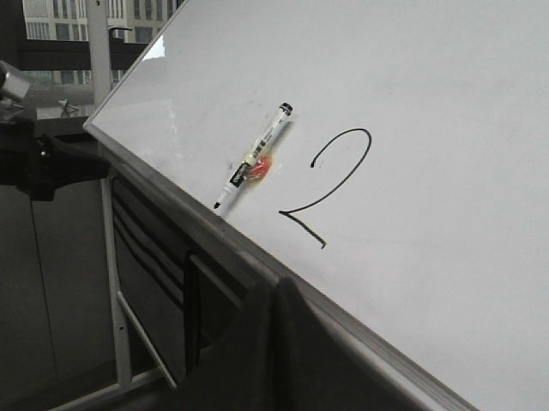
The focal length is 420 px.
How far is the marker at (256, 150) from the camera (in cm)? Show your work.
Physical size ≈ 13.8 cm
Endpoints: (216, 208), (289, 105)
Size in pixels = √((289 − 216)² + (208 − 105)²) = 126 px
Depth = focal length × physical size / size in pixels = 420 × 13.8 / 126 = 46.0 cm
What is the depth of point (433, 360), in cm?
25.9
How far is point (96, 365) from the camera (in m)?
1.184
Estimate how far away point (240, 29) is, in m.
0.681
